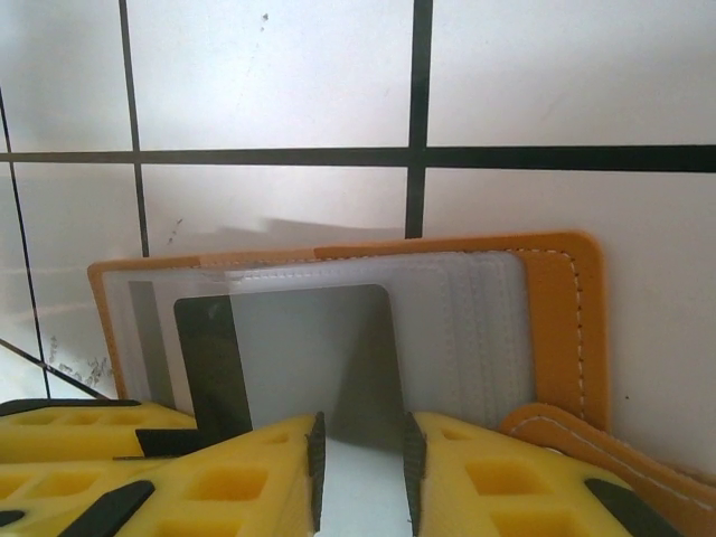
How far away does the spot at pixel (75, 505) sit from the point where this was shot? 3 inches.
I want to know how far the spot at pixel (203, 393) is from the camera. 5 inches.
What's the z-distance of the spot at pixel (247, 352) from the camera? 4 inches.
Next: depth of the spot at pixel (383, 132) minus depth of the spot at pixel (651, 191). 1 inch.
Along the viewing direction, how far away is the spot at pixel (655, 342)? 3 inches.
Please report the distance between the lens and the spot at pixel (324, 329). 4 inches.
Calculate the distance from the spot at pixel (75, 505) to the spot at pixel (324, 329). 2 inches.
Using depth, how far is the spot at pixel (383, 132) from the spot at pixel (651, 191)? 2 inches.
